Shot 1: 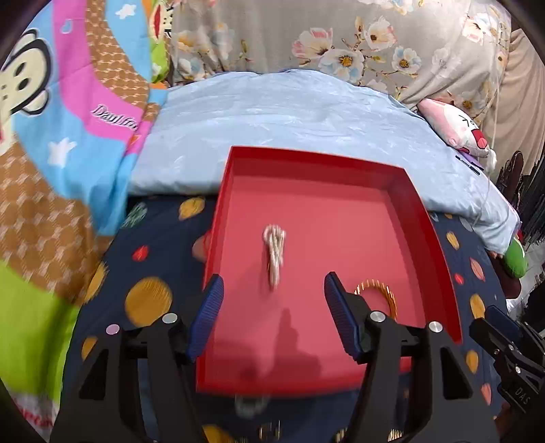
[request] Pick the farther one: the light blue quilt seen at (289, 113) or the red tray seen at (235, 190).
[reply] the light blue quilt
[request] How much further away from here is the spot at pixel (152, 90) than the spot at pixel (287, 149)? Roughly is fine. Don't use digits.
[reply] twenty-one centimetres
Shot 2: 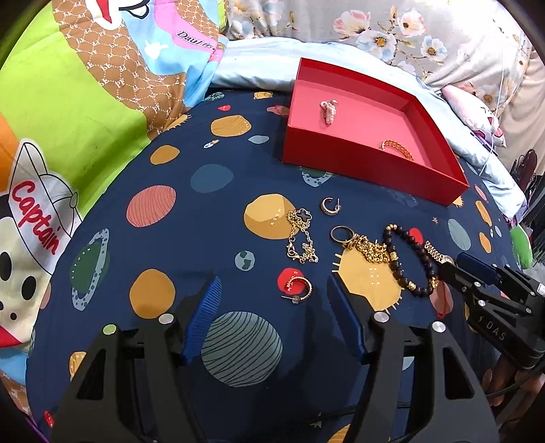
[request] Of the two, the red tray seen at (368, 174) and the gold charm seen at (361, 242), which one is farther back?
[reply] the red tray
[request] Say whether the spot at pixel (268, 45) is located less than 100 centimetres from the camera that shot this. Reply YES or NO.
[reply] YES
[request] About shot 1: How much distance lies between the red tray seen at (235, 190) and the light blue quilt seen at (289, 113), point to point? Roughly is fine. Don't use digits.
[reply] thirty-four centimetres
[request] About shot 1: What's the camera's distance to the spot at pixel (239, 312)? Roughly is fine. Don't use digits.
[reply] eighteen centimetres
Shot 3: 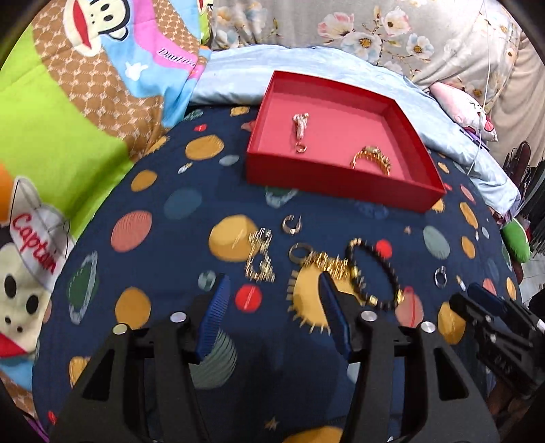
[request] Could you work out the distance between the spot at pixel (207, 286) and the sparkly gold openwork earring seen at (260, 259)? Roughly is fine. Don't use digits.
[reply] five centimetres
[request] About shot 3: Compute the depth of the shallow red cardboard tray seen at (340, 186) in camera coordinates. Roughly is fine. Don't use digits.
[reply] twenty-one centimetres
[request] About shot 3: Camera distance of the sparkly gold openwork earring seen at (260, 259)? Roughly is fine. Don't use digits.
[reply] seventeen centimetres
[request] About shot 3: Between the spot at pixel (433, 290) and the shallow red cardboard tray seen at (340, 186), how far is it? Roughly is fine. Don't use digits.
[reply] fifteen centimetres
